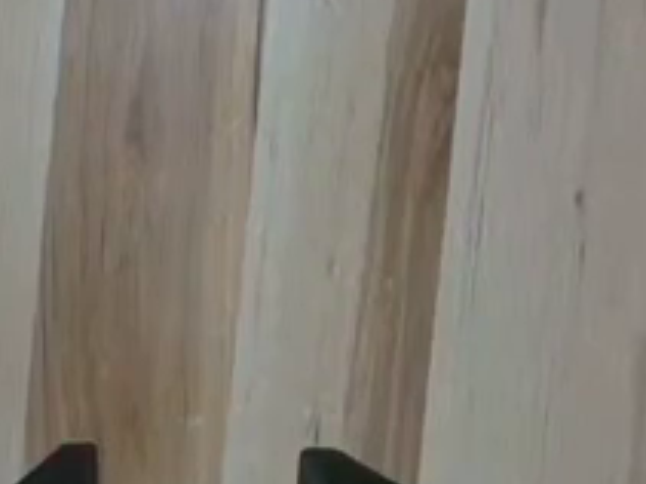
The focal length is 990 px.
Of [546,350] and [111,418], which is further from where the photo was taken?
[546,350]

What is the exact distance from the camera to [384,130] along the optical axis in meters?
0.23

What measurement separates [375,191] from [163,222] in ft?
0.15

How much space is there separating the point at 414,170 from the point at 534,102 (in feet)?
0.10

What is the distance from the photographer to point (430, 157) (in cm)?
23.0

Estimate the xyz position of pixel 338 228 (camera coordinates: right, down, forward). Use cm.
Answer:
(0.2, -0.3, 22.3)

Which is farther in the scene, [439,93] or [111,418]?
[439,93]

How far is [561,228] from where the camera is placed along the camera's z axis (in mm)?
237

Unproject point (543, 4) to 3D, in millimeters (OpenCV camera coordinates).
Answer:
(46, -52, 239)

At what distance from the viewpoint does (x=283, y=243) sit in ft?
0.72

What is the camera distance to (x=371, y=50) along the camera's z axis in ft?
0.75

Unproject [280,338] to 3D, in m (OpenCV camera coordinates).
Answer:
(-0.010, 0.021, 0.218)

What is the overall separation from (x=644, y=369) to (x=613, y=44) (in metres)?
0.07

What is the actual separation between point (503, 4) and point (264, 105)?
58 mm

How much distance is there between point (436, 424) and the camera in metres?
0.23

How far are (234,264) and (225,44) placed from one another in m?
0.05

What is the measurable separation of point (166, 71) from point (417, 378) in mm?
87

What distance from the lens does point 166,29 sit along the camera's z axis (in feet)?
0.71

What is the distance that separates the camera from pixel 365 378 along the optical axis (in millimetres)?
223

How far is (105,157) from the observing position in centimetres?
21.1
